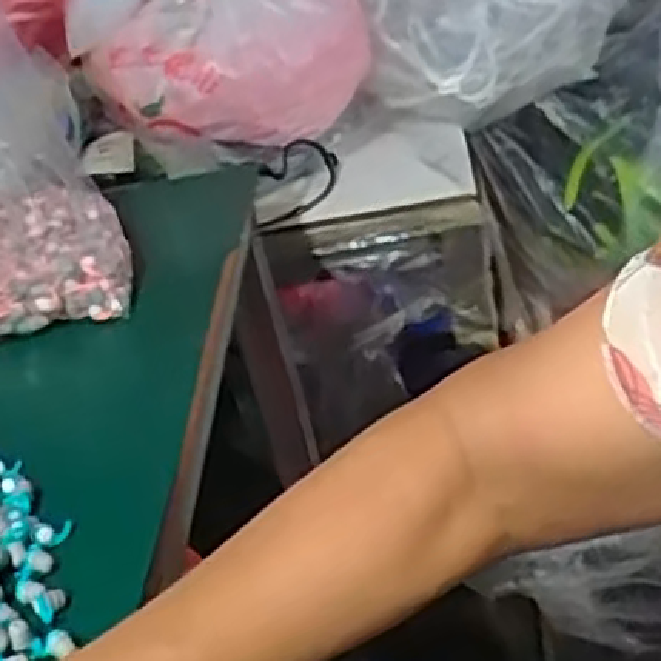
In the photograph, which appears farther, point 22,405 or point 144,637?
point 22,405

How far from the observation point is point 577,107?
92.0cm

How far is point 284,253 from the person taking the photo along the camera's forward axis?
2.952ft

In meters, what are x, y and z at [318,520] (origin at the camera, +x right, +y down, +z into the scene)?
(-0.005, 0.073, 0.386)

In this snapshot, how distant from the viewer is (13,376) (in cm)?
68.3

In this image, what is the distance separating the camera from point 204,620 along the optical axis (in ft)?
1.18

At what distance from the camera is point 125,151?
94.4 centimetres

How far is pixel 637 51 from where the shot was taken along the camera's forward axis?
36.19 inches

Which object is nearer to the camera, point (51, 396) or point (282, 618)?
point (282, 618)

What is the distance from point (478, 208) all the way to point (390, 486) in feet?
1.78

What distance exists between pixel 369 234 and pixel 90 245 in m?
0.29

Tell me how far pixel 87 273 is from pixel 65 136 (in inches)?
10.54

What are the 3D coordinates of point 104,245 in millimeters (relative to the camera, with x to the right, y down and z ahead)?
(-159, -59, 700)

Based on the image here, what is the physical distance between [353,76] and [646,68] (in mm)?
259

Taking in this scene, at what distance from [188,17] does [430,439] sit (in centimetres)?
59.0

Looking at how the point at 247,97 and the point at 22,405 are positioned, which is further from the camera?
the point at 247,97

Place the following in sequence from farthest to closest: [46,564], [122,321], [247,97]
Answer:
[247,97], [122,321], [46,564]

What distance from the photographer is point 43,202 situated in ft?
2.47

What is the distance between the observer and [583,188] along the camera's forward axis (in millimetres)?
969

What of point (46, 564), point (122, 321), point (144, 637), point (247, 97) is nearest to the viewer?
point (144, 637)

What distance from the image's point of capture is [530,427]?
36.8 centimetres

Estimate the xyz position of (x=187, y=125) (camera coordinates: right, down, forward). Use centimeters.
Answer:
(-12.8, -18.3, 90.0)

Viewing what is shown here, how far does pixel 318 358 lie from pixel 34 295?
1.221ft
